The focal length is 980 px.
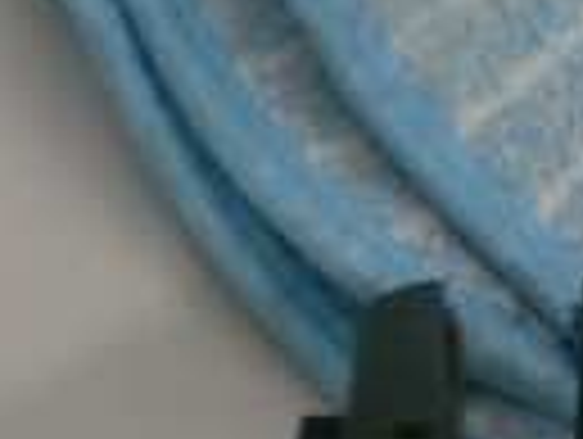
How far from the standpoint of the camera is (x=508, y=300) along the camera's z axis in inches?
4.57

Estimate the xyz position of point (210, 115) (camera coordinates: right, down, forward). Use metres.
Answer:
(-0.009, -0.011, 0.112)

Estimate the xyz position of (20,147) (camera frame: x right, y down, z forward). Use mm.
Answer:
(-35, -9, 136)

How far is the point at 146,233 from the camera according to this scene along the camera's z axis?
0.132m

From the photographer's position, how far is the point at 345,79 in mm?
120

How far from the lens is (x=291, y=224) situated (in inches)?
4.24

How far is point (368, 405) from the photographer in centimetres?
7.6

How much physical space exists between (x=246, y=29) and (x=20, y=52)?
36 millimetres

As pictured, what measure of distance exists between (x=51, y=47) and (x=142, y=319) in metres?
0.043

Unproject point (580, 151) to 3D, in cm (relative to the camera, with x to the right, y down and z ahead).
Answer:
(4.1, -1.0, 13.6)

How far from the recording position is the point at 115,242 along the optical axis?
131mm

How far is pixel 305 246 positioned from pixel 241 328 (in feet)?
0.076

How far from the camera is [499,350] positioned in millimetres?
108

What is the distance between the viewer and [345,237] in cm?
10.6

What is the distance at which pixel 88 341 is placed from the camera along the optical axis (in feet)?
0.408
